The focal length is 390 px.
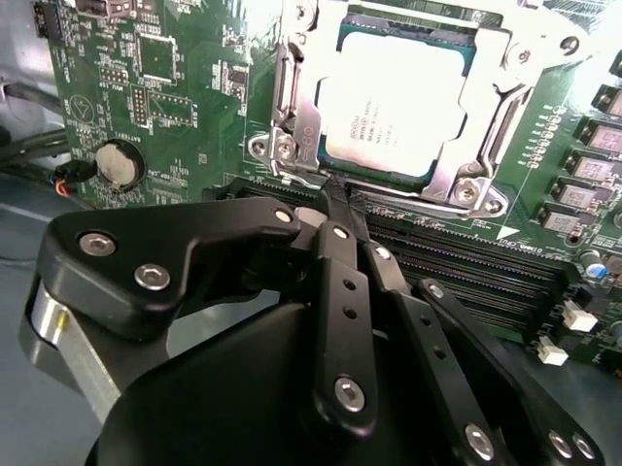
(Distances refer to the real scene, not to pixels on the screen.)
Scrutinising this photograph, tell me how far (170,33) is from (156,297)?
0.385ft

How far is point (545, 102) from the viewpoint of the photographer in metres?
0.12

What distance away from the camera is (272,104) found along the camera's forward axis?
0.15 m

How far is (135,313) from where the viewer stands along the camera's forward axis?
0.07 meters

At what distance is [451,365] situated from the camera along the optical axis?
0.263ft

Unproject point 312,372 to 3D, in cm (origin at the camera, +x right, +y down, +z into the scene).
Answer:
(0.1, 2.4, 6.5)

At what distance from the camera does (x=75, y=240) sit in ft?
0.23

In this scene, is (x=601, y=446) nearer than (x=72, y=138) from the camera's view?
Yes

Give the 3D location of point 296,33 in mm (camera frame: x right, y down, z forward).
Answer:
(-4, -65, 127)

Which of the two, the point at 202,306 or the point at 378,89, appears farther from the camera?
the point at 378,89

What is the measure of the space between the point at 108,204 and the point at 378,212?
136 mm

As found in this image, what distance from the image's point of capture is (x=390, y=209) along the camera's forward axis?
15.6cm

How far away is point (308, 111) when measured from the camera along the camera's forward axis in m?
0.14

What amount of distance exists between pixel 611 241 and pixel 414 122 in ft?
0.28

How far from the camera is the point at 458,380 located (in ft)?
0.25

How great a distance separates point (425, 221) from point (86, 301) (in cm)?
12.4

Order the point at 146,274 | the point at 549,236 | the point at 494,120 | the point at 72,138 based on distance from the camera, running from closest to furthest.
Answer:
the point at 146,274 → the point at 494,120 → the point at 549,236 → the point at 72,138

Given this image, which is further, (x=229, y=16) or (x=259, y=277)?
(x=229, y=16)

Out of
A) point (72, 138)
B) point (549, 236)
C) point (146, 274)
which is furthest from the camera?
point (72, 138)

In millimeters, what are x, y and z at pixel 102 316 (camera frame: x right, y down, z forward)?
(-37, 15, 68)

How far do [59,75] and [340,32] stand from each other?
126 millimetres

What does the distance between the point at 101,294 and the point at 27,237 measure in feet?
0.53

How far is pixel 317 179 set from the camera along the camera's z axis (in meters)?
0.15
